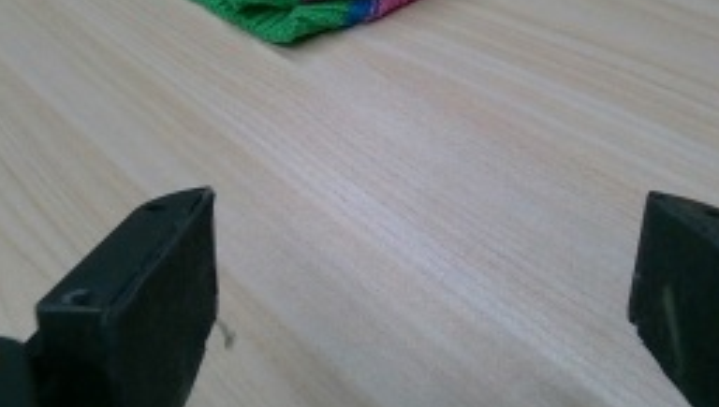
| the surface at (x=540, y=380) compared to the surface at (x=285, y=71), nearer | the surface at (x=540, y=380) |
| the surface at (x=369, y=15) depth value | 0.197 m |
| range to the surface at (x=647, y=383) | 0.120 m |
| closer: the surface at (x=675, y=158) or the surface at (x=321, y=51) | the surface at (x=675, y=158) |
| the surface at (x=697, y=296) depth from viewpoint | 0.081 m |
